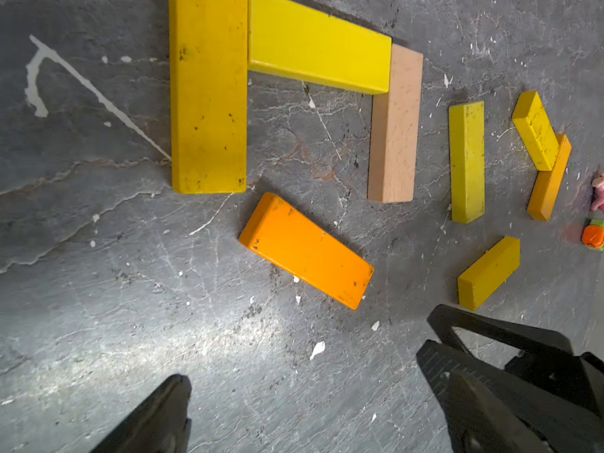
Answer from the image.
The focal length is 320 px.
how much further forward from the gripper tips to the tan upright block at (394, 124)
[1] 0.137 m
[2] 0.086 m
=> [1]
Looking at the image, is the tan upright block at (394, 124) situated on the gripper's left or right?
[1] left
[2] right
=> [2]
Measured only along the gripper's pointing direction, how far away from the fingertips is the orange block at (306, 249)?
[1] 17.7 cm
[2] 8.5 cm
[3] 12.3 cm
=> [2]
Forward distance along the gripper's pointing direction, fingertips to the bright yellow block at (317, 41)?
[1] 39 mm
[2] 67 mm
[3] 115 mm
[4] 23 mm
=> [3]
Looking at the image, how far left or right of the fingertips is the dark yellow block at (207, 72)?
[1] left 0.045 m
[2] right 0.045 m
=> [1]
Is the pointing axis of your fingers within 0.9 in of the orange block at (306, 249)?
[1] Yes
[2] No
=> [1]
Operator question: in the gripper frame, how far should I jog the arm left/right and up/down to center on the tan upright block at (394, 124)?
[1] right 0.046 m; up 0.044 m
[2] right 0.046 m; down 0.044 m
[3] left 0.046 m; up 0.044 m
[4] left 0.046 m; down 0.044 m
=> [1]
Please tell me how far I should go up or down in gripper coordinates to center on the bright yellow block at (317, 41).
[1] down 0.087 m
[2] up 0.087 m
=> [2]
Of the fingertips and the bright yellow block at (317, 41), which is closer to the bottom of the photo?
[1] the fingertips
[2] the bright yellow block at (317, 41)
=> [1]
